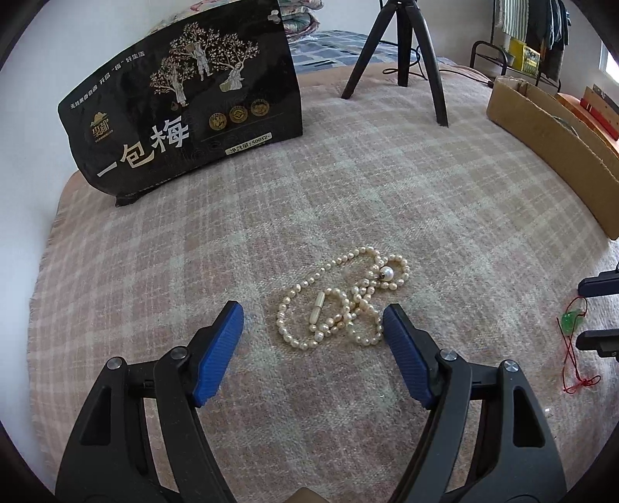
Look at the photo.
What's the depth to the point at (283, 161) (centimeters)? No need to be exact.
Maybe 20 cm.
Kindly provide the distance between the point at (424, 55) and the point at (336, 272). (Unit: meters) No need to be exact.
I'd say 0.26 m.
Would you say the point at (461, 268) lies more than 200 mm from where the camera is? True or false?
False.
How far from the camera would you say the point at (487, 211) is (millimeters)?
Estimated at 143 mm.
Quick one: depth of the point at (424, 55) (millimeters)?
Roughly 183 mm from the viewpoint.
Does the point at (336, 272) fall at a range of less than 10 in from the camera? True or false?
True.
